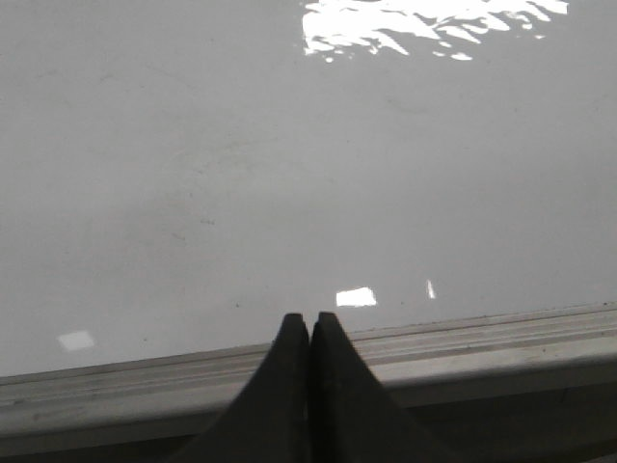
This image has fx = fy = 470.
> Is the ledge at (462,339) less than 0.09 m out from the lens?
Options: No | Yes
No
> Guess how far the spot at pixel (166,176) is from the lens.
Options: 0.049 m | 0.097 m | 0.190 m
0.190 m
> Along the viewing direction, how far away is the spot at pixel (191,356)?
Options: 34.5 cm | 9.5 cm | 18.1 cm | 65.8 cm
18.1 cm
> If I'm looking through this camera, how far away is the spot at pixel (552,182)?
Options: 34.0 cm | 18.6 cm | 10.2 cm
18.6 cm
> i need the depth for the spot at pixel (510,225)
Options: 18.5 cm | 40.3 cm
18.5 cm
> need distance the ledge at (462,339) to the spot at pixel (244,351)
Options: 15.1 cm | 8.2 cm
8.2 cm
